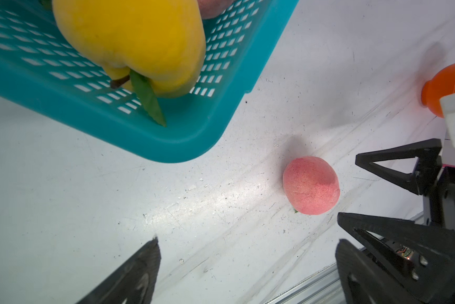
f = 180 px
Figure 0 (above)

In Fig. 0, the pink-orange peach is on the right.
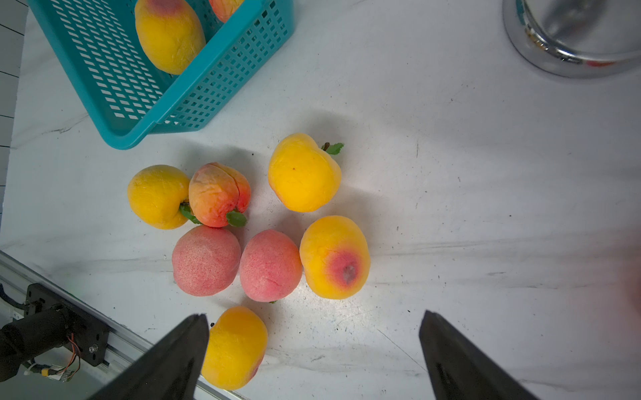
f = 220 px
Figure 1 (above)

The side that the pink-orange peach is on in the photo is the left.
